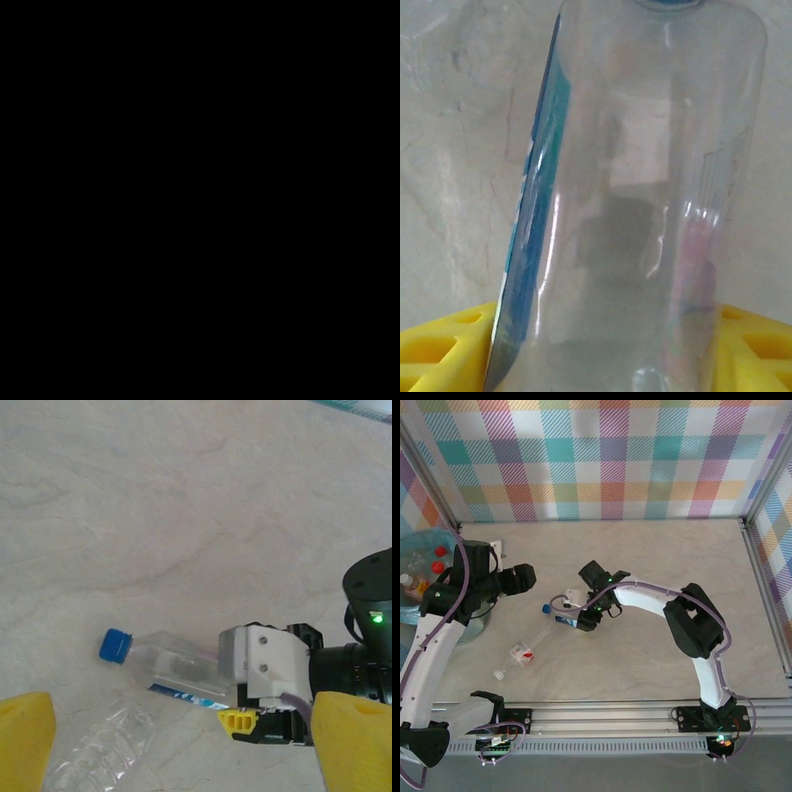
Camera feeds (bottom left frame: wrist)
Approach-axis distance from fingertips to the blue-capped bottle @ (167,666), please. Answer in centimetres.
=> 21.6 cm
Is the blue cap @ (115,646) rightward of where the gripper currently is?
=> no
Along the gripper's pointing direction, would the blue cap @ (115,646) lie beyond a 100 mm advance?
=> yes
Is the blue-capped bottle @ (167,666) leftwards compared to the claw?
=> yes
